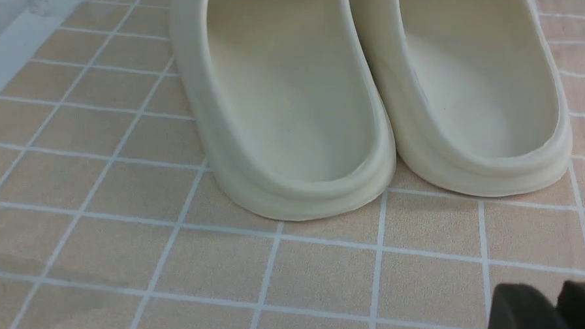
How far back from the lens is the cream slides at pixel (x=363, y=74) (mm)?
roughly 310 mm
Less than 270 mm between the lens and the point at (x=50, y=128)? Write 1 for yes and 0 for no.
0
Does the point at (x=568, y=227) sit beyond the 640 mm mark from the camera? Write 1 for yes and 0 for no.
0
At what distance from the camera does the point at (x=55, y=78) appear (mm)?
roughly 380 mm
